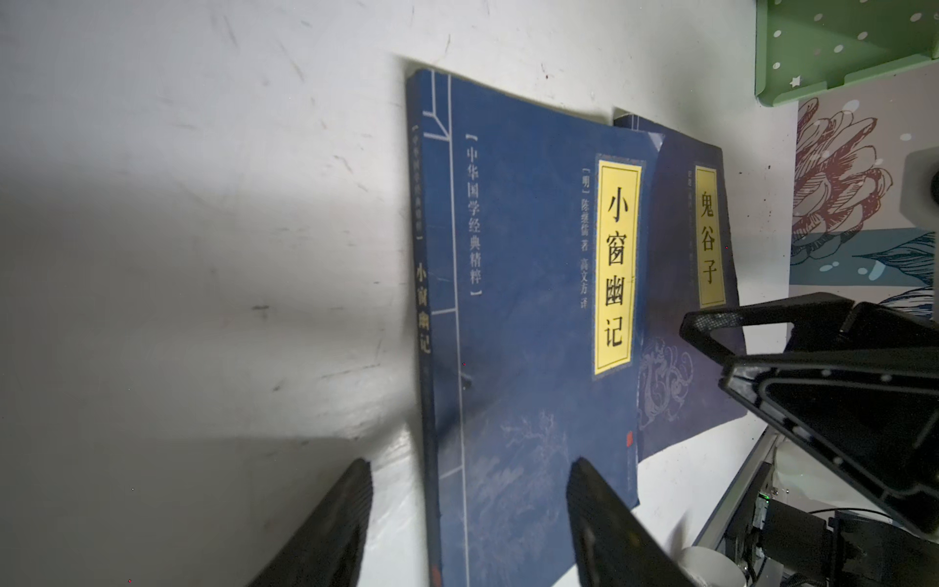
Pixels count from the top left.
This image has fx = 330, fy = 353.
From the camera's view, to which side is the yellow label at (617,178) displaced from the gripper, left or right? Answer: right
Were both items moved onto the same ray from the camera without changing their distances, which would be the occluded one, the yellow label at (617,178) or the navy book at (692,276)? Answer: the navy book
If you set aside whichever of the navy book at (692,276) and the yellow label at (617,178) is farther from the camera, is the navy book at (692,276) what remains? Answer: no
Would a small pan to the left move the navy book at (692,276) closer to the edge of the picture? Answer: yes
